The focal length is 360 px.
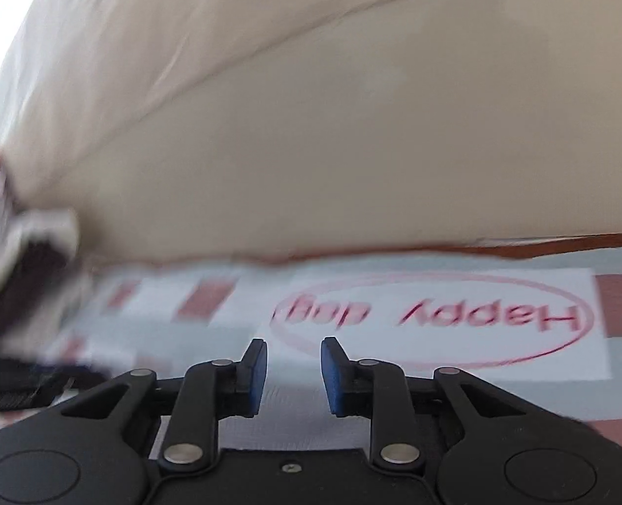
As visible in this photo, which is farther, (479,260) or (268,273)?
(268,273)

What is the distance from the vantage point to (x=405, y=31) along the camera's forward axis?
24.3 cm

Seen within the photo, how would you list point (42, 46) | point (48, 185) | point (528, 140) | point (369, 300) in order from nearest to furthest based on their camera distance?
point (528, 140) < point (369, 300) < point (42, 46) < point (48, 185)

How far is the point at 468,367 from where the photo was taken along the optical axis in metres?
0.227

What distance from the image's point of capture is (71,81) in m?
0.419

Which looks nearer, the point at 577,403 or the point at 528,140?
the point at 577,403

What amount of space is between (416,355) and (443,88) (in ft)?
0.678

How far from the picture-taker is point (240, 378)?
0.309 feet

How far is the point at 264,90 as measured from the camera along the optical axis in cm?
32.3

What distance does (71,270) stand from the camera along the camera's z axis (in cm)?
55.1

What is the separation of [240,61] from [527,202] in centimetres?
29.2

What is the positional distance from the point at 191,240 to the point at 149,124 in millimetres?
174

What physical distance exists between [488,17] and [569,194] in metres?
0.159

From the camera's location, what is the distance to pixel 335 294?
1.144 ft

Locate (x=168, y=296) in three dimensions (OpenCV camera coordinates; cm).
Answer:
(-18.8, 5.7, 45.9)

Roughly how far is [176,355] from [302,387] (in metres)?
0.161

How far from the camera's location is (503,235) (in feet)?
1.020

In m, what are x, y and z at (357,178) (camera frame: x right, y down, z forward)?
(0.045, -0.070, 0.342)

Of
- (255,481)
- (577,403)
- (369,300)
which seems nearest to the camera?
(255,481)

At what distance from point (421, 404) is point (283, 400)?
0.174 metres

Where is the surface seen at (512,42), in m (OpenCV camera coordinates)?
(0.153, -0.158, 0.212)

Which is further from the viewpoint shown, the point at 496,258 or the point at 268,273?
the point at 268,273

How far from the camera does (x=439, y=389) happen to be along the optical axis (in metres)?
0.081
